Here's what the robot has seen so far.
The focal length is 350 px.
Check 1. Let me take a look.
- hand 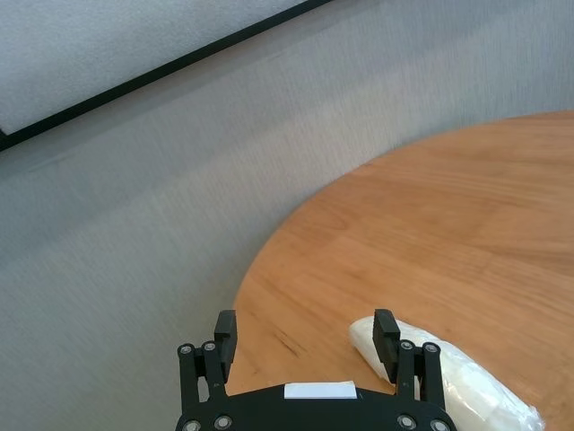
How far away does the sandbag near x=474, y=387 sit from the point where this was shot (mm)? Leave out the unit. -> 198
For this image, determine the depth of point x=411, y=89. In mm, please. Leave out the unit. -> 559
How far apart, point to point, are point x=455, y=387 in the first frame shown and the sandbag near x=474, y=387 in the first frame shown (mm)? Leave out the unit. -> 10
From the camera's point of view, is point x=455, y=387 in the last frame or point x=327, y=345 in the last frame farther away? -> point x=327, y=345 in the last frame
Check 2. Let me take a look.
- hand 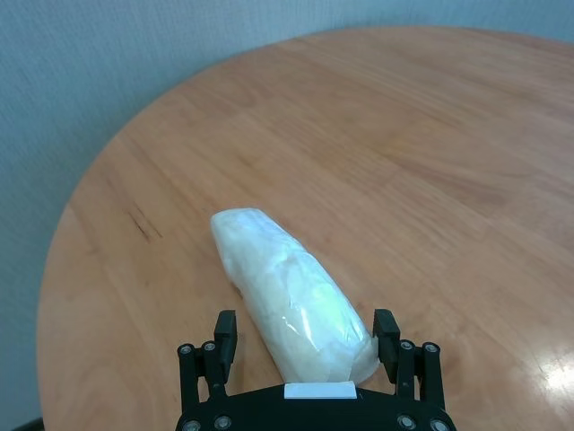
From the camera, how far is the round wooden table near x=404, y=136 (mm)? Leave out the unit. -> 317
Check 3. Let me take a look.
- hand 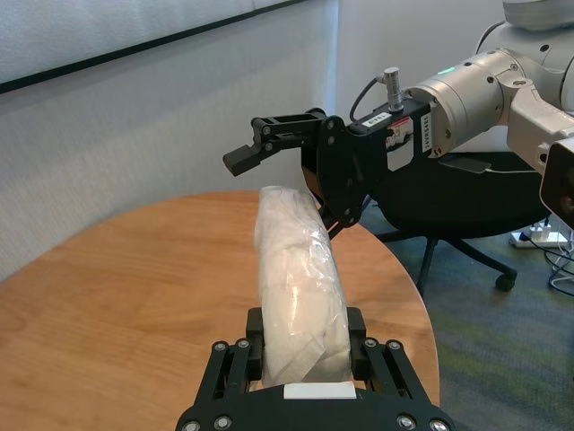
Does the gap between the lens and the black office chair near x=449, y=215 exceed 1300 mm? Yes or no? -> no
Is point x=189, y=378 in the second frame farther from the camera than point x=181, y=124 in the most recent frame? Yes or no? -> no
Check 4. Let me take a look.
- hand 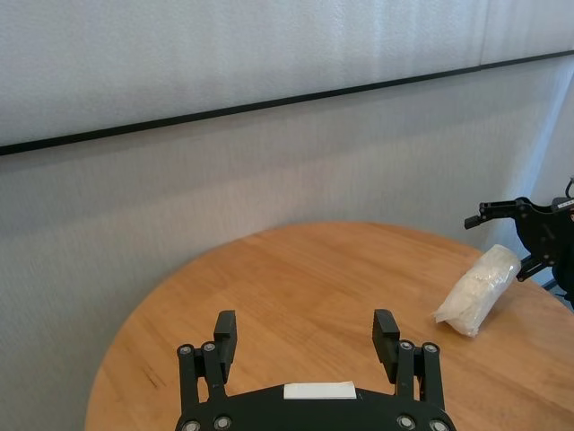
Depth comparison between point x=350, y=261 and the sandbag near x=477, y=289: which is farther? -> point x=350, y=261
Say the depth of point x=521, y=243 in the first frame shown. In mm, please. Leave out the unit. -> 326
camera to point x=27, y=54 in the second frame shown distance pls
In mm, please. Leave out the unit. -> 365
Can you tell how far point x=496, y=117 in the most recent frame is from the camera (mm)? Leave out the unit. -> 942
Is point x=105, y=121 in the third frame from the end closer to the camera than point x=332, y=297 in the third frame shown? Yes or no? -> no
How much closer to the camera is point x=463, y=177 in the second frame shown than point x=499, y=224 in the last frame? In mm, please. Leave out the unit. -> 904
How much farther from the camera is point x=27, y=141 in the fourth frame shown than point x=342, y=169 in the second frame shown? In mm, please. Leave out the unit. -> 160
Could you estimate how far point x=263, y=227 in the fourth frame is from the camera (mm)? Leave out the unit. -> 711
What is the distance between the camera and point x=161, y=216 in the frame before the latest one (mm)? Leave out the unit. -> 610
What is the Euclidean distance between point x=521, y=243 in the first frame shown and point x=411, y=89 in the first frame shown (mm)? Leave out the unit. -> 328
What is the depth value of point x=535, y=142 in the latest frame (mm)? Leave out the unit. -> 1087
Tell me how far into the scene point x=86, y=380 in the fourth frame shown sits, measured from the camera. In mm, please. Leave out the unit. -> 643
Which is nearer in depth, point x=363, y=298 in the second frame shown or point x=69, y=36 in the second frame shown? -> point x=363, y=298 in the second frame shown
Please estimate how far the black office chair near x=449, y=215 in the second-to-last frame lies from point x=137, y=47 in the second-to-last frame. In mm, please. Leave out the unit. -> 841
